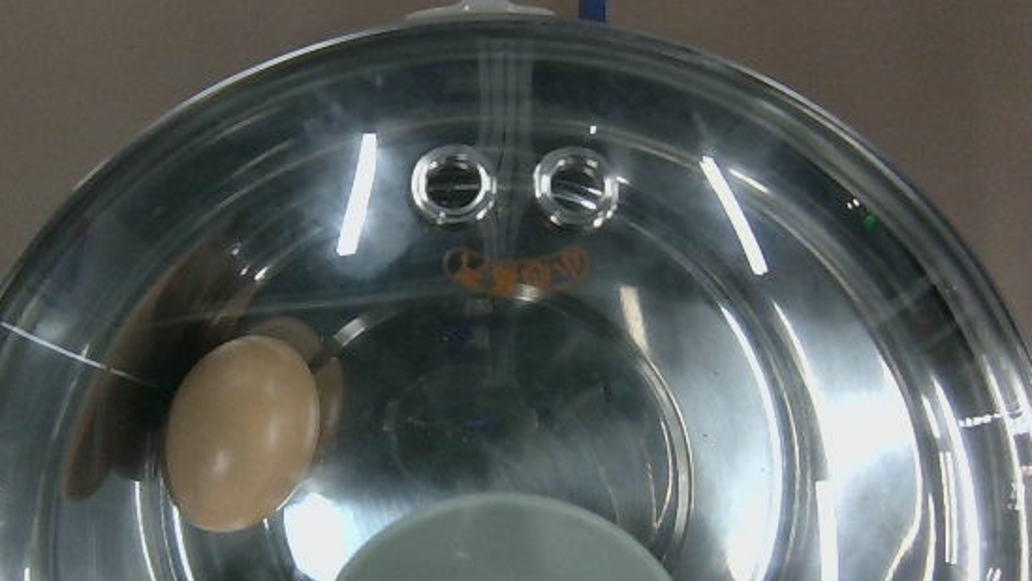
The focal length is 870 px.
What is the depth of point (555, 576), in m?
0.142
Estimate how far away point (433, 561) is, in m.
0.146
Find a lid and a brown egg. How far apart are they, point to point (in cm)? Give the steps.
Lid: pixel (690, 318), depth ≈ 24.6 cm
Brown egg: pixel (239, 437), depth ≈ 23.7 cm
Difference in the image plane ≈ 13.0 cm
Depth difference = 24.6 - 23.7 = 0.9 cm
Total distance = sqrt(difference in the image plane^2 + depth difference^2) = sqrt(13.0^2 + 0.9^2) = 13.0 cm
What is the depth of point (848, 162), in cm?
18.0
